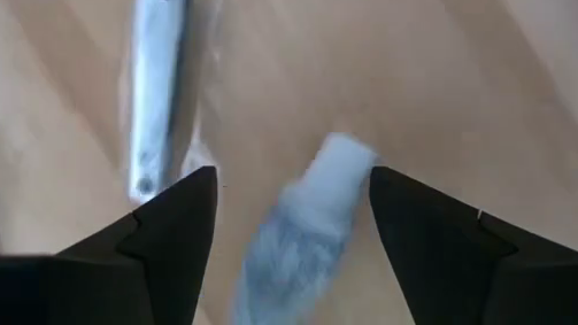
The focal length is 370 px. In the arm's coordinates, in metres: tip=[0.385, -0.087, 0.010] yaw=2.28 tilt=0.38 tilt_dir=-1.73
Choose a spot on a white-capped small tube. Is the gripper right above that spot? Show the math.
White-capped small tube: pixel (309, 213)
Where the gripper would land: (303, 178)
Offset right in the image ≈ 0.002 m
Offset up in the image ≈ -0.010 m
Image right, in the arm's axes = (cos(yaw), sin(yaw)) = (cos(2.28), sin(2.28)) = (-0.651, 0.759)
Image up, in the arm's axes = (-sin(yaw), cos(yaw)) = (-0.759, -0.651)
Move = offset right * image right + offset up * image up = 0.002 * (-0.651, 0.759) + (-0.010) * (-0.759, -0.651) = (0.006, 0.008) m
New position = tip + move = (0.385, -0.087) + (0.006, 0.008) = (0.391, -0.079) m
Length of the move = sqrt(0.006^2 + 0.008^2) = 0.010 m
Lined up (within 0.02 m)? 0.010 < 0.02, so yes
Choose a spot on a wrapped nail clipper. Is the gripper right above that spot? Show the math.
Wrapped nail clipper: pixel (156, 79)
Where the gripper would land: (303, 178)
Offset right in the image ≈ -0.046 m
Offset up in the image ≈ 0.032 m
Image right, in the arm's axes = (cos(yaw), sin(yaw)) = (cos(2.28), sin(2.28)) = (-0.651, 0.759)
Image up, in the arm's axes = (-sin(yaw), cos(yaw)) = (-0.759, -0.651)
Move = offset right * image right + offset up * image up = -0.046 * (-0.651, 0.759) + 0.032 * (-0.759, -0.651) = (0.006, -0.056) m
New position = tip + move = (0.385, -0.087) + (0.006, -0.056) = (0.391, -0.143) m
Length of the move = sqrt(0.006^2 + (-0.056)^2) = 0.056 m
Lined up (within 0.02 m)? 0.056 >= 0.02, so no
